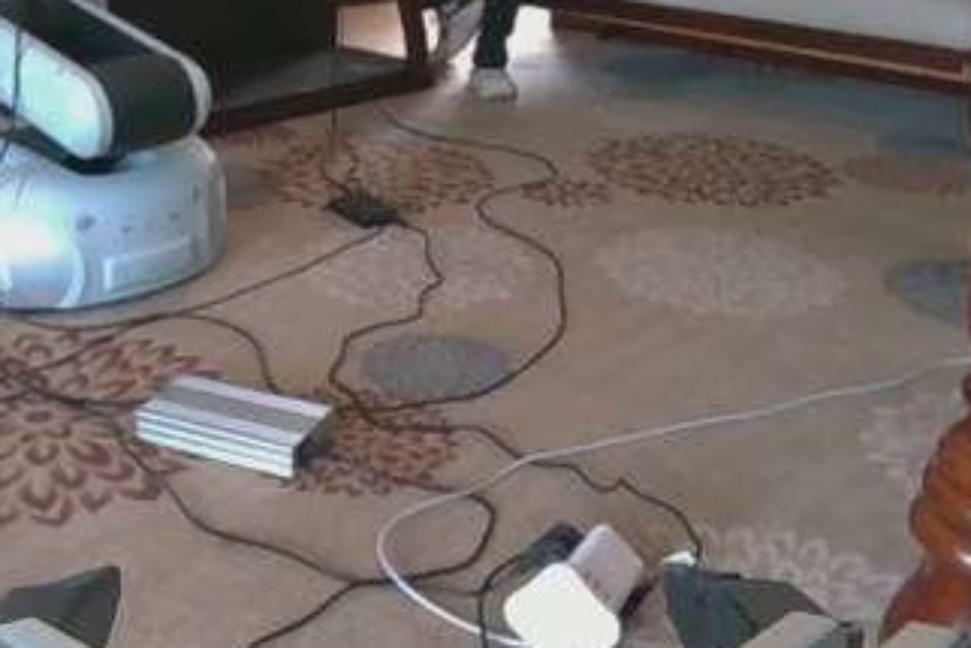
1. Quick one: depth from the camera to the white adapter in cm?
122
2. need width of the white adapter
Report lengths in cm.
10
